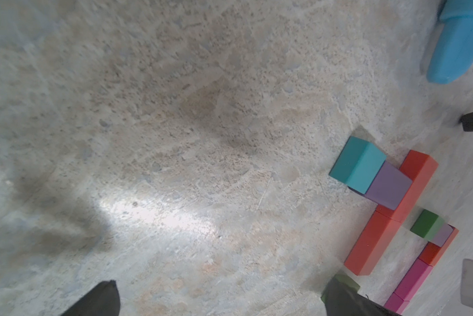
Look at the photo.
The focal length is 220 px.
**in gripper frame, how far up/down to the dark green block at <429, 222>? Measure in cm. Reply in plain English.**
It's 8.8 centimeters down in the gripper's frame.

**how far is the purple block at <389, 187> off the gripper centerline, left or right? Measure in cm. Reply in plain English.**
Close to 13.0 centimeters right.

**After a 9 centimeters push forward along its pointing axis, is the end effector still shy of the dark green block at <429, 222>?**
Yes

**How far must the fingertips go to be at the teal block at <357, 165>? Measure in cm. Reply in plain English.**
About 11.3 centimeters.

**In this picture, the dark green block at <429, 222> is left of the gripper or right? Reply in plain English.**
Going by the photo, right.

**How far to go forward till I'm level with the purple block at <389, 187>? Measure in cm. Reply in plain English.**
8.6 centimeters or so.

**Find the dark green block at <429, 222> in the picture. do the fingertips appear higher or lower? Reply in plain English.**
In the picture, the fingertips appear lower than the dark green block at <429, 222>.

